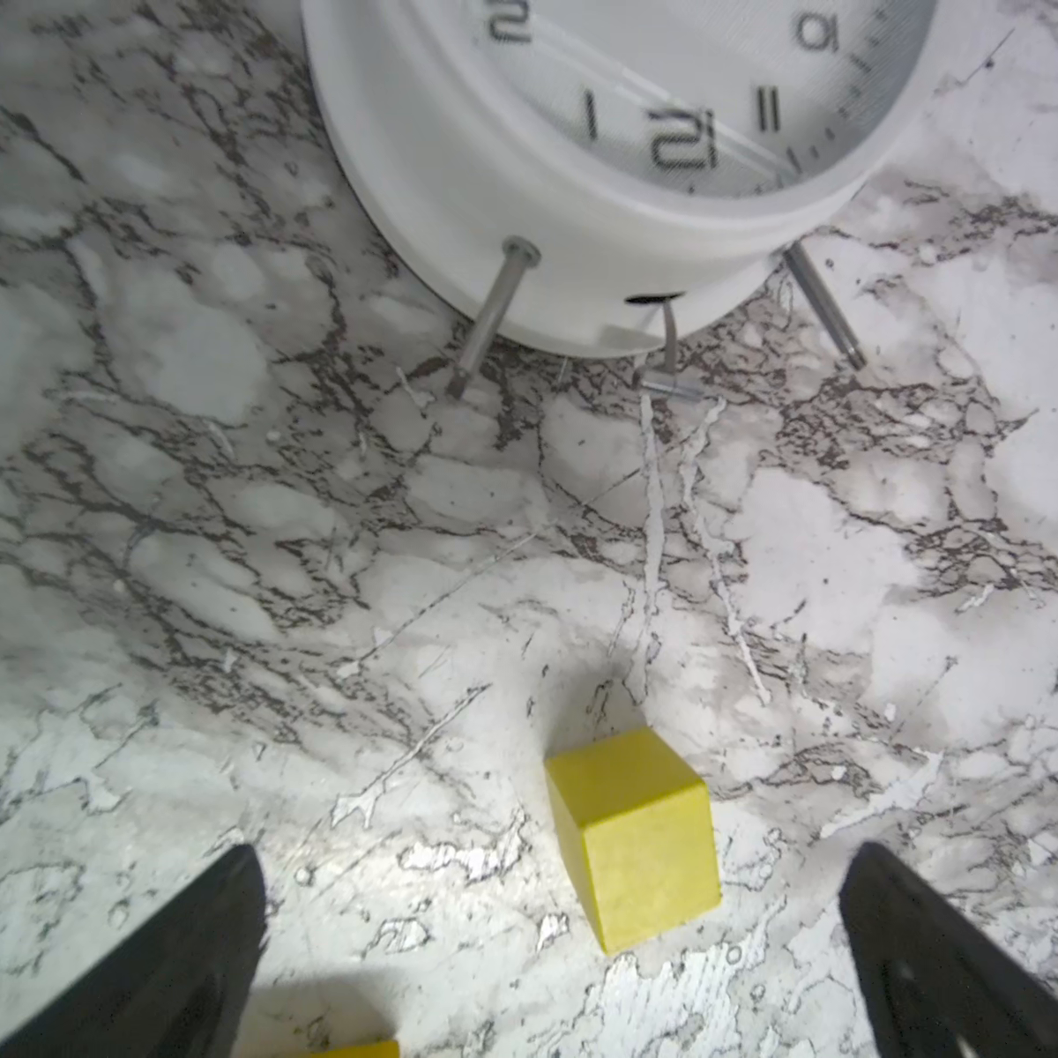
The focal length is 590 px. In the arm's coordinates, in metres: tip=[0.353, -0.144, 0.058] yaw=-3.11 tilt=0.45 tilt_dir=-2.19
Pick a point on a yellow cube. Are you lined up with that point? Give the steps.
Yellow cube: pixel (628, 799)
Going straight down, the gripper lands at: (481, 740)
Offset right in the picture: about 0.027 m
Offset up in the picture: about -0.005 m
Picture right, in the arm's axes = (cos(yaw), sin(yaw)) = (cos(-3.11), sin(-3.11)) = (-1.000, -0.032)
Picture up, in the arm's axes = (-sin(yaw), cos(yaw)) = (0.032, -1.000)
Move = offset right * picture right + offset up * picture up = 0.027 * (-1.000, -0.032) + (-0.005) * (0.032, -1.000) = (-0.027, 0.004) m
Target = tip + move = (0.353, -0.144) + (-0.027, 0.004) = (0.326, -0.140) m
Distance to move = sqrt((-0.027)^2 + 0.004^2) = 0.027 m
Lined up (within 0.02 m)? 0.027 >= 0.02, so no
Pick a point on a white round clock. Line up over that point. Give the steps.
White round clock: pixel (640, 141)
Going straight down, the gripper lands at: (481, 740)
Offset right in the picture: about 0.019 m
Offset up in the picture: about 0.110 m
Picture right, in the arm's axes = (cos(yaw), sin(yaw)) = (cos(-3.11), sin(-3.11)) = (-1.000, -0.032)
Picture up, in the arm's axes = (-sin(yaw), cos(yaw)) = (0.032, -1.000)
Move = offset right * picture right + offset up * picture up = 0.019 * (-1.000, -0.032) + 0.110 * (0.032, -1.000) = (-0.015, -0.111) m
Target = tip + move = (0.353, -0.144) + (-0.015, -0.111) = (0.338, -0.255) m
Distance to move = sqrt((-0.015)^2 + (-0.111)^2) = 0.112 m
Lined up to begin with (within 0.02 m)? 0.112 >= 0.02, so no
